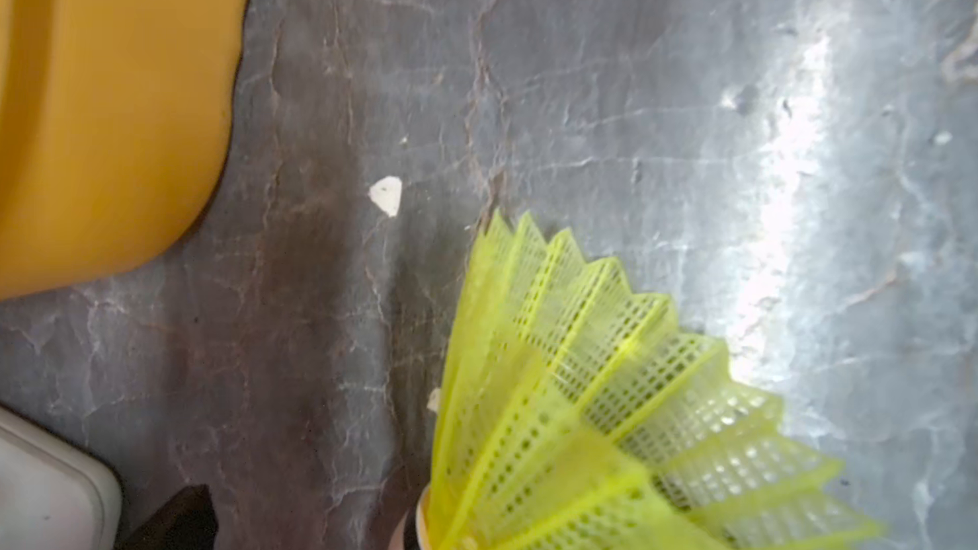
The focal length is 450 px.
finger-to-small white fleck @ [387, 194] gap - 65 mm
